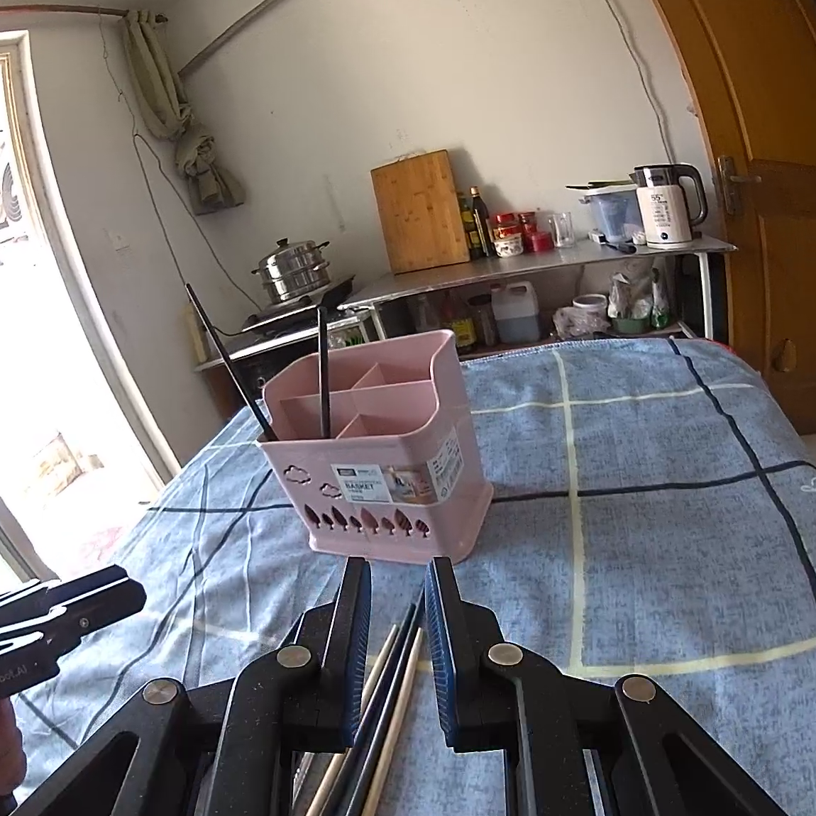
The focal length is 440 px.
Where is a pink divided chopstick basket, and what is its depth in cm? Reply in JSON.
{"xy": [398, 487], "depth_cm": 28.5}
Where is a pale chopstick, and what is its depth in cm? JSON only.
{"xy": [410, 669], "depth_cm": 23.8}
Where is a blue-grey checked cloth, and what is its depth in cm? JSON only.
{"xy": [663, 528], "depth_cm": 25.8}
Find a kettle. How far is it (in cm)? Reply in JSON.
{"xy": [663, 201], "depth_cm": 83.2}
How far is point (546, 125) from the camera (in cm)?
112.5
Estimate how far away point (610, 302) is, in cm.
132.0
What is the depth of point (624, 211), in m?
1.053
